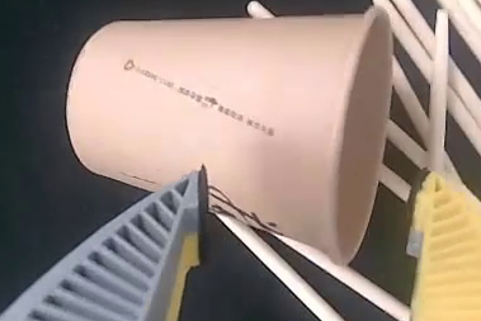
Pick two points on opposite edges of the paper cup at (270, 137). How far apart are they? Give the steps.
Actual size ≈ 9.4 cm
Edge pixels: (69, 137), (385, 137)
Size in the image = 385 - 69 = 316 px
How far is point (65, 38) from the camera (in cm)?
22.5
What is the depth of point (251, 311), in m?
0.20
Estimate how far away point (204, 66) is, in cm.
15.3
